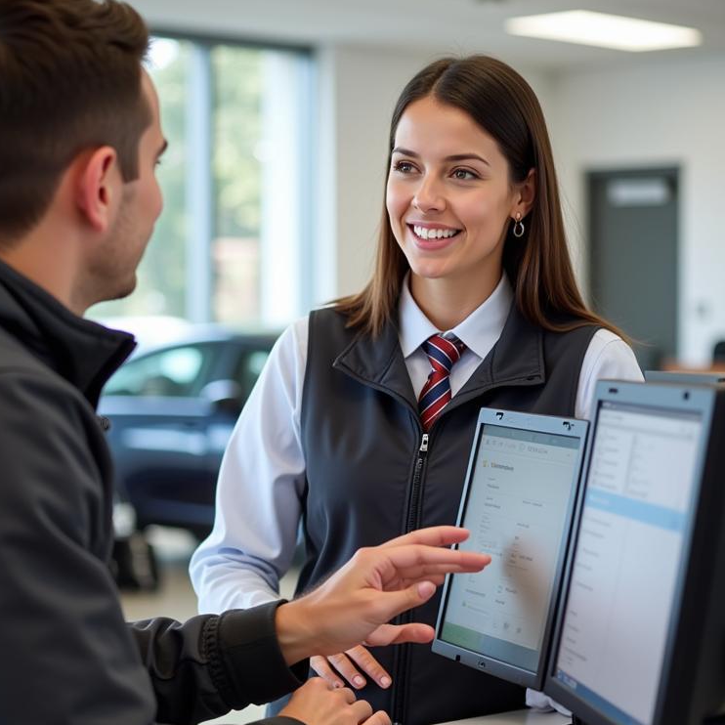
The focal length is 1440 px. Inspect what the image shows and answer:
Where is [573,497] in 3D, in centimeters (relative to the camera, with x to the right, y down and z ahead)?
(23, 15, 156)

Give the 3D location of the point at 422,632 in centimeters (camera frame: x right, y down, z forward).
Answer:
(7, 32, 169)

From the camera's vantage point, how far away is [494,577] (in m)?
1.75

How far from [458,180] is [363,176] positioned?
784 cm

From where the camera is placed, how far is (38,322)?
53.4 inches

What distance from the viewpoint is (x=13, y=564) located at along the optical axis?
1.20 metres

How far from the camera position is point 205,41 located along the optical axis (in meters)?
9.29

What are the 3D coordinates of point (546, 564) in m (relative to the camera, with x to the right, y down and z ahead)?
(0.21, 0.23, 1.65)

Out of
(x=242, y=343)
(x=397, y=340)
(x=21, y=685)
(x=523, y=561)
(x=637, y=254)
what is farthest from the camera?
(x=637, y=254)

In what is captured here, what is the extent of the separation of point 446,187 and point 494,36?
7.34 metres

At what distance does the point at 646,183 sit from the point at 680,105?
2.11 feet

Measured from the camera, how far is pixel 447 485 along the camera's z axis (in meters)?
2.05

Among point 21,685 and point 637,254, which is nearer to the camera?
point 21,685

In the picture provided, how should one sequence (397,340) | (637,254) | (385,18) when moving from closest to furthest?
(397,340) → (385,18) → (637,254)

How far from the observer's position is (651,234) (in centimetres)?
1073

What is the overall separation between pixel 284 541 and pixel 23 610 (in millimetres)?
1047

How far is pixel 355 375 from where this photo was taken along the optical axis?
7.11 ft

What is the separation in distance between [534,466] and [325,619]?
1.04ft

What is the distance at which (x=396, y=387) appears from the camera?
2.13 metres

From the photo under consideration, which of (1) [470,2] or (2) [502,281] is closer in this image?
(2) [502,281]

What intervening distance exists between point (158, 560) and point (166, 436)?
2.77 feet

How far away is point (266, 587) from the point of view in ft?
7.09
